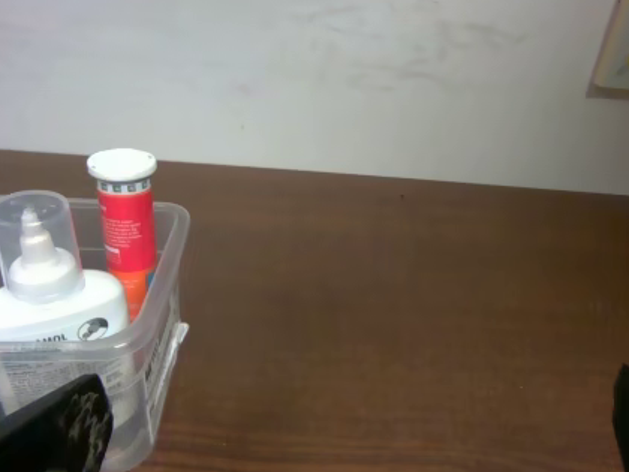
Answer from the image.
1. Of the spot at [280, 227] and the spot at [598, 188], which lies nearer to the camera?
spot at [280, 227]
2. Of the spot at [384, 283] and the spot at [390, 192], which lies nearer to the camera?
spot at [384, 283]
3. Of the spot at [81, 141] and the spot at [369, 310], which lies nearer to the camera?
spot at [369, 310]
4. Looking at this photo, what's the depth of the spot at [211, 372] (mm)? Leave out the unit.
329
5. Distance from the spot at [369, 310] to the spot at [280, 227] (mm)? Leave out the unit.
149
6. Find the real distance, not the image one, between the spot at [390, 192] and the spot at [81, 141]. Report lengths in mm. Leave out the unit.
387
